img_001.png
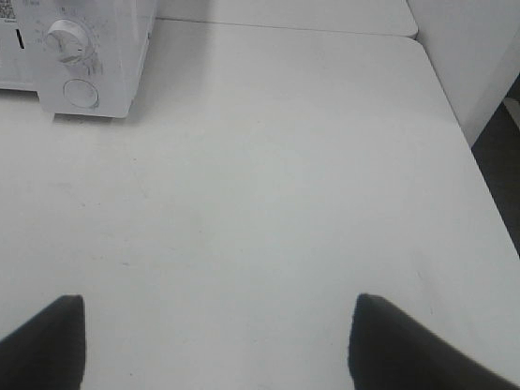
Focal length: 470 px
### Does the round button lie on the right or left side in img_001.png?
Left

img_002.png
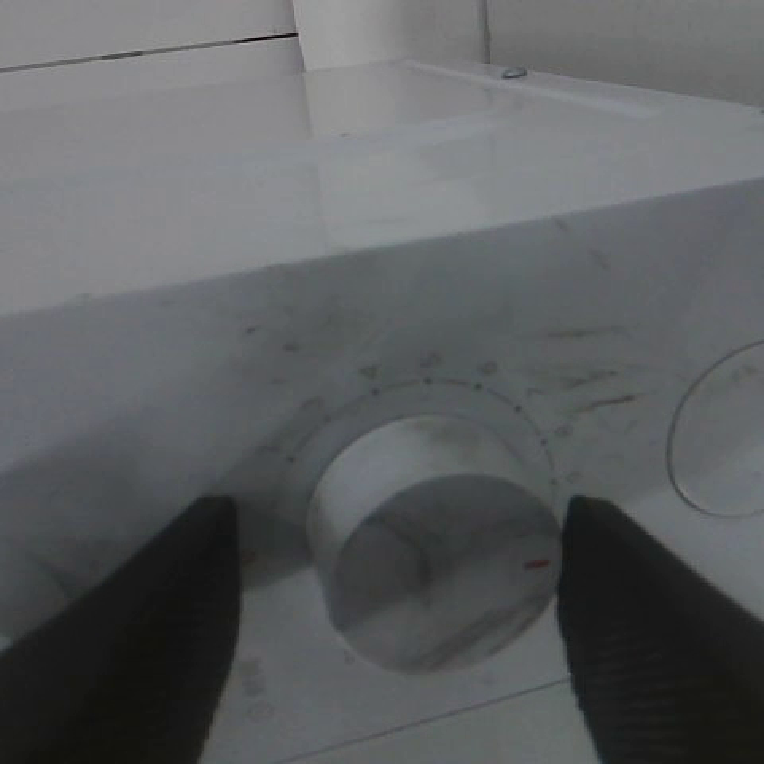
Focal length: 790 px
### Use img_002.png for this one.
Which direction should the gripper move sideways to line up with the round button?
Right

